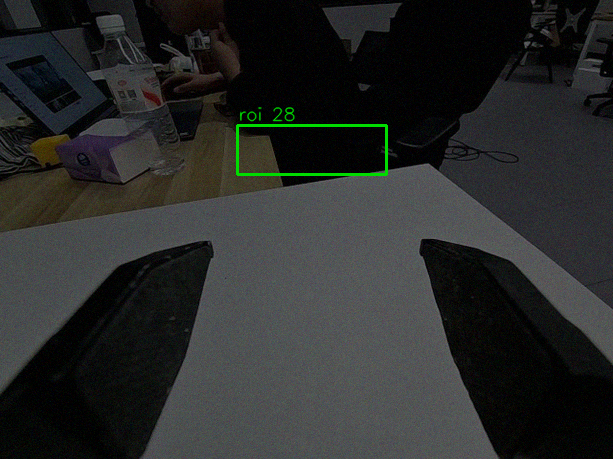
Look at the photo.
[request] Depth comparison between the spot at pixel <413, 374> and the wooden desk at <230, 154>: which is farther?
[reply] wooden desk at <230, 154>
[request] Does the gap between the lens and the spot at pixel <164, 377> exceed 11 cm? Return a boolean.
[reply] false
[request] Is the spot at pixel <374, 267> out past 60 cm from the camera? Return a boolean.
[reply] false
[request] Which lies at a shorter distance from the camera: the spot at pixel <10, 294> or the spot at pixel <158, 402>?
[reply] spot at pixel <158, 402>
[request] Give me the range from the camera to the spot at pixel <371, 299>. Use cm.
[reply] 25.7
